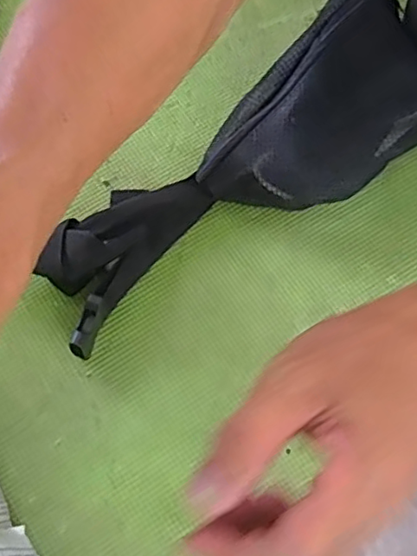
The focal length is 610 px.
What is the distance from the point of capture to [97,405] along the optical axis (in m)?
0.44

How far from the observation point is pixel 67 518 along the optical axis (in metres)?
0.41

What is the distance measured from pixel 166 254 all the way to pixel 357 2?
0.24 meters

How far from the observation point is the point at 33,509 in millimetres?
413

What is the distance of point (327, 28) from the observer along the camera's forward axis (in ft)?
1.54

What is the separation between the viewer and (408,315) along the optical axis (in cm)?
27.2

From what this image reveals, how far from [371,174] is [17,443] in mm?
334

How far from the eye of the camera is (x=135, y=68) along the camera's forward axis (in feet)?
0.82

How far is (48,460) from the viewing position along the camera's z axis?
0.43 meters

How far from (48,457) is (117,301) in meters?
0.13

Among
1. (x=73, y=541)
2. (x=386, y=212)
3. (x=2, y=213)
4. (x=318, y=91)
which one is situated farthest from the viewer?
(x=386, y=212)

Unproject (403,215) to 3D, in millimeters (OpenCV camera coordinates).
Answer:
(161, -51, 522)

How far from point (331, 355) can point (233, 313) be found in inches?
8.76

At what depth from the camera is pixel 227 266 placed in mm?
493

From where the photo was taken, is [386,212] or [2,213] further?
[386,212]

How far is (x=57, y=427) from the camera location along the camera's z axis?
0.43 metres

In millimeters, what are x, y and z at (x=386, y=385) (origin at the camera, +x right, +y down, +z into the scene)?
(71, 44, 249)

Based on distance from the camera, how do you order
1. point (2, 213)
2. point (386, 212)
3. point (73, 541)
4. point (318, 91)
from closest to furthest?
1. point (2, 213)
2. point (73, 541)
3. point (318, 91)
4. point (386, 212)

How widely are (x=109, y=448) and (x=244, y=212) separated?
8.63 inches

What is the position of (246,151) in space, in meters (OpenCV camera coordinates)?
(0.028, -0.095, 0.469)

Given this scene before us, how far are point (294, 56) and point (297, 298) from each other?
185 mm

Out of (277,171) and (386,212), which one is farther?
(386,212)
